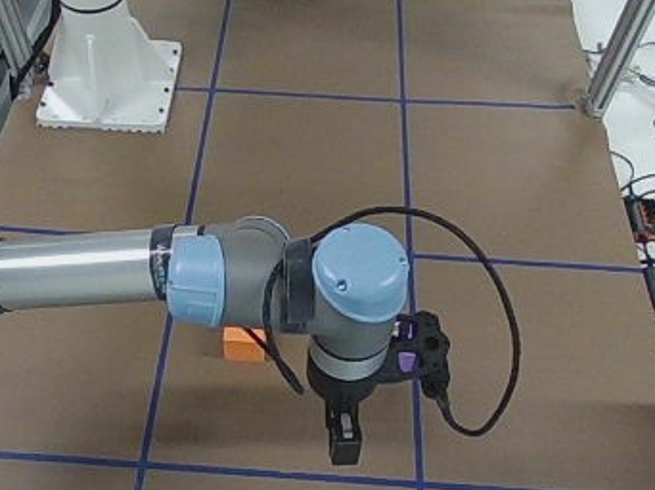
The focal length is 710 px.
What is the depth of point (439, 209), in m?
1.31
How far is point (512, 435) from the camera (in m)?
1.05
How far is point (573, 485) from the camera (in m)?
1.00
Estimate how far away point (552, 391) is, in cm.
109.0
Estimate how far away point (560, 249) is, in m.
1.25
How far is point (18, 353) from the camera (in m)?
1.12
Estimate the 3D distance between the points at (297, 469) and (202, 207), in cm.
51.7
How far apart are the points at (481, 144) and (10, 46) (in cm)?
94.3
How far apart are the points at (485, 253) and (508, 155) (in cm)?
24.7
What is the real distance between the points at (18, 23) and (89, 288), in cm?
88.1
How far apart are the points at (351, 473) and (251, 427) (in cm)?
16.0
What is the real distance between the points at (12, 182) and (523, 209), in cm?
95.4
